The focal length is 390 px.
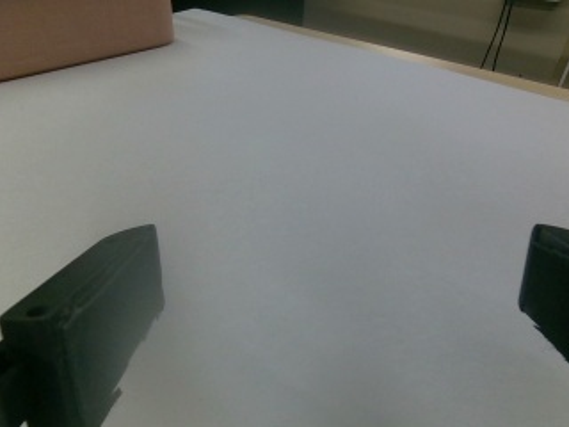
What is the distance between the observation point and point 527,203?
22.6cm

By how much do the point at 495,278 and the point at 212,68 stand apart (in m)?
0.344

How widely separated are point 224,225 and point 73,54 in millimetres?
316

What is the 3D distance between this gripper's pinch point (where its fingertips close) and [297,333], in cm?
6.6

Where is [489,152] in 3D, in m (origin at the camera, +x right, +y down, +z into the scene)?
(0.151, -0.045, 0.275)

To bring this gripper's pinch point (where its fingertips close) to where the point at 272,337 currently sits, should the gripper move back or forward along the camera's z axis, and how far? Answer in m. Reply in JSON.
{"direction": "forward", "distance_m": 0.048}

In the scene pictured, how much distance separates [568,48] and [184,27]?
4.093 feet

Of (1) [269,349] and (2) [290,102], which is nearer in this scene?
(1) [269,349]

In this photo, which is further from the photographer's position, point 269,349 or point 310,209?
point 310,209

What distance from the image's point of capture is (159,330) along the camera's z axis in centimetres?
16.3

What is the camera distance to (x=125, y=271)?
7.5cm

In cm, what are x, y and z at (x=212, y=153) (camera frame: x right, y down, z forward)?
(-5.0, -4.2, 27.5)

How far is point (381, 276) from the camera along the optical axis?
18.4 cm

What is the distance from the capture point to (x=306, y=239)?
8.08 inches

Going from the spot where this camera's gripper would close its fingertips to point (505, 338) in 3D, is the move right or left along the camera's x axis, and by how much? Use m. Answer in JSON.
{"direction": "right", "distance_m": 0.078}

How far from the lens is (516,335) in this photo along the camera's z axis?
0.157 m

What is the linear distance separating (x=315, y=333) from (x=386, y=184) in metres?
0.121

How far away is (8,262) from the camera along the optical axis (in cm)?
19.5

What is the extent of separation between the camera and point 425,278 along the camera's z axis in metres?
0.182

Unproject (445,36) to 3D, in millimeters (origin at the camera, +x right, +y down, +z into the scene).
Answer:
(583, -640, 1361)

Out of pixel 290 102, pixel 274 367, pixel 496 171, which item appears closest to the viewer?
pixel 274 367

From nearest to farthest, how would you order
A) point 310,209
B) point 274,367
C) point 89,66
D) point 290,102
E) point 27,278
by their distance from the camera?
point 274,367, point 27,278, point 310,209, point 290,102, point 89,66

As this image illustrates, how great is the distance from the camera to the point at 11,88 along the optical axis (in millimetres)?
370

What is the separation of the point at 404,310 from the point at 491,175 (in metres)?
0.137

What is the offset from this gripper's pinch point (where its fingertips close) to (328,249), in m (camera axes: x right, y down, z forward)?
(0.008, 0.012, 0.087)

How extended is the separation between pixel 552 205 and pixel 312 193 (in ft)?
0.480

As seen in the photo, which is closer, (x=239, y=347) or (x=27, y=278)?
(x=239, y=347)
